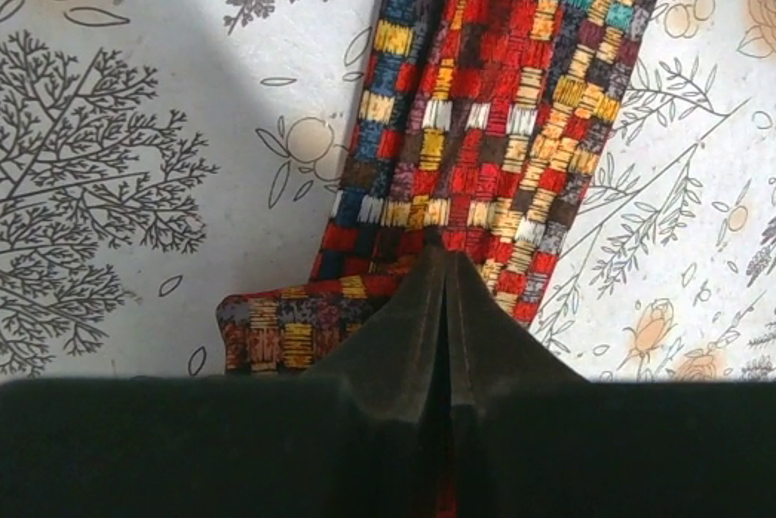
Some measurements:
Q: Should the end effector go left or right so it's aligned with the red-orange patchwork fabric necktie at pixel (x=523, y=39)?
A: Right.
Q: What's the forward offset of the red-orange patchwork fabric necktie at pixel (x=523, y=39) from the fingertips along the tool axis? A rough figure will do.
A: Something like 4 centimetres.
